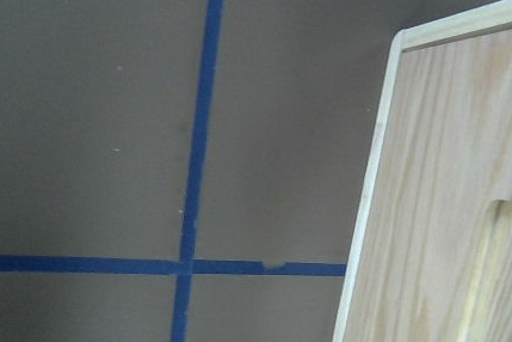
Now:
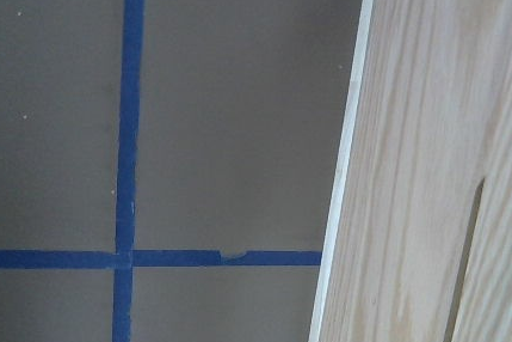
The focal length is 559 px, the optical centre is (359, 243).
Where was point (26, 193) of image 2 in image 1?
[111, 210]
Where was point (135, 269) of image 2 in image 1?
[193, 276]
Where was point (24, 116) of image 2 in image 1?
[114, 147]
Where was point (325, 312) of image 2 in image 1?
[349, 316]
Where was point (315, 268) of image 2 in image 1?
[341, 278]
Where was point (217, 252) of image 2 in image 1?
[261, 263]
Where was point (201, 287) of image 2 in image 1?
[246, 292]
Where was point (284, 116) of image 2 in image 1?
[320, 150]
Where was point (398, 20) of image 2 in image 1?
[420, 76]
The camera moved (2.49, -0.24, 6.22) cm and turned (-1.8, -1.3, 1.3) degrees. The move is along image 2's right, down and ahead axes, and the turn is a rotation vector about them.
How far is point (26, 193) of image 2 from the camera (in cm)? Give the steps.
Same point in image 1: (111, 210)
Lens distortion: small
With the camera's turn undone = (111, 210) rotated by (1.8, 1.3, -1.3) degrees = (125, 198)
Disparity in x = 125 - 26 = 99 px
Pixels from centre = 125 - 359 = -234 px
Depth = (focal length × move right - pixels from centre × move ahead) / disparity = (559 × 2.49 - (-234) × 6.22) / 99 = (1391.91 - (-1455.48)) / 99 = 2847.39 / 99 = 28.8 cm
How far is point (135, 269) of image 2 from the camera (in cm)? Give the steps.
Same point in image 1: (193, 276)
Lens distortion: small
With the camera's turn undone = (193, 276) rotated by (1.8, 1.3, -1.3) degrees = (208, 262)
Disparity in x = 208 - 135 = 73 px
Pixels from centre = 208 - 359 = -151 px
Depth = (focal length × move right - pixels from centre × move ahead) / disparity = (559 × 2.49 - (-151) × 6.22) / 73 = (1391.91 - (-939.22)) / 73 = 2331.13 / 73 = 31.9 cm
